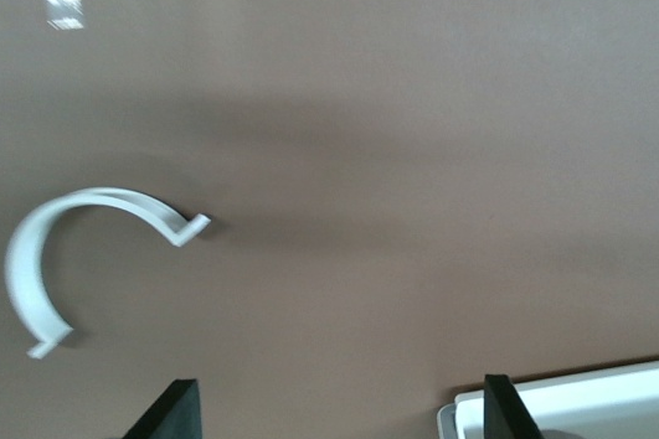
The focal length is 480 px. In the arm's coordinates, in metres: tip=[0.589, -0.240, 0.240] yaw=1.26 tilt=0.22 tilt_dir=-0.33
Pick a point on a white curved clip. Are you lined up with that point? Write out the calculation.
White curved clip: pixel (32, 305)
Where the gripper would land: (362, 190)
Error right in the image ≈ -0.288 m
Error up in the image ≈ -0.094 m
Image right, in the arm's axes = (cos(yaw), sin(yaw)) = (cos(1.26), sin(1.26)) = (0.306, 0.952)
Image up, in the arm's axes = (-sin(yaw), cos(yaw)) = (-0.952, 0.306)
Move = error right × image right + error up × image up = -0.288 × (0.306, 0.952) + (-0.094) × (-0.952, 0.306) = (0.001, -0.303) m
Goal = tip + move = (0.589, -0.240) + (0.001, -0.303) = (0.590, -0.543) m
Distance to move = √(0.001² + (-0.303)²) = 0.303 m
Lined up (within 0.02 m)? 0.303 ≥ 0.02, so no
